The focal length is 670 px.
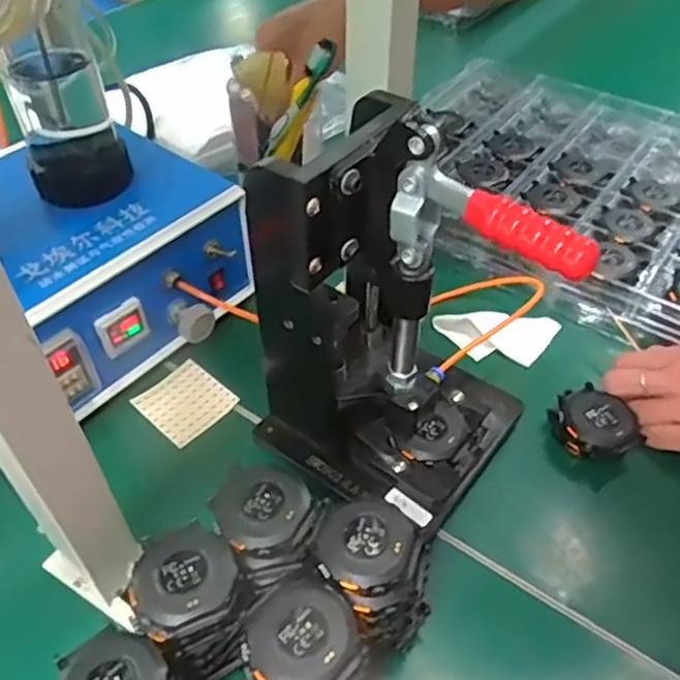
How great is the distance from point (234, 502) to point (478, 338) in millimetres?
254

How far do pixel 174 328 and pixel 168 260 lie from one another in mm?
49

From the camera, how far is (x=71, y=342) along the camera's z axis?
425mm

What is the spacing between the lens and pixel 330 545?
32.8cm

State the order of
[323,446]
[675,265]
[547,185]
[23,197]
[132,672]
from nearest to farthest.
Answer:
1. [132,672]
2. [323,446]
3. [23,197]
4. [675,265]
5. [547,185]

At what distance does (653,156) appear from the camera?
68.6 cm

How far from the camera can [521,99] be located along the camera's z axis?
74.7 centimetres

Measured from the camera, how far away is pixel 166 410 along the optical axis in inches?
18.96

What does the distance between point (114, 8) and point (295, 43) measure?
1.409 metres

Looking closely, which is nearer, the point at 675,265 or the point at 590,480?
the point at 590,480

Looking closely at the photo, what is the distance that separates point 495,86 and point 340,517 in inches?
23.51

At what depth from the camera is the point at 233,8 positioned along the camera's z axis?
6.708 feet

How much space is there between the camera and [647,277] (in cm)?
53.0

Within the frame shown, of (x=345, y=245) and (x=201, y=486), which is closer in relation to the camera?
(x=345, y=245)

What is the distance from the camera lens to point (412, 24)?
1.248 ft

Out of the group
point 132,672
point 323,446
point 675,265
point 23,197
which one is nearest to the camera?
point 132,672

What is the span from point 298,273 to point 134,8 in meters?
1.732

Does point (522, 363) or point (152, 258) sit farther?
point (522, 363)

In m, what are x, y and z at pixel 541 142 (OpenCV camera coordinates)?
(0.198, -0.195, 0.662)

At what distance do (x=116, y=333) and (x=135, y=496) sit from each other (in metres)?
0.109

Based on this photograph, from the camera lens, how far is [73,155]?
1.497 ft

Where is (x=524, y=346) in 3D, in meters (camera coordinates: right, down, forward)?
(0.143, 0.005, 0.522)

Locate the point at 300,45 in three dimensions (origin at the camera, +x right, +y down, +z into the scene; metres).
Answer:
(-0.035, -0.259, 0.592)
